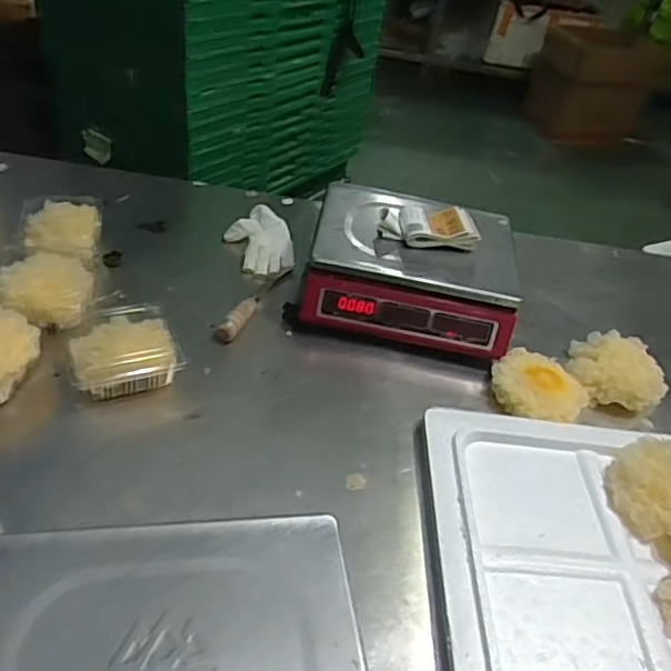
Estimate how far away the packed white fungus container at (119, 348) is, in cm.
76.9
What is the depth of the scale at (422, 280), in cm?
92.7
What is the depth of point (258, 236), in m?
0.99
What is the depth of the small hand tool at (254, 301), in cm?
91.2
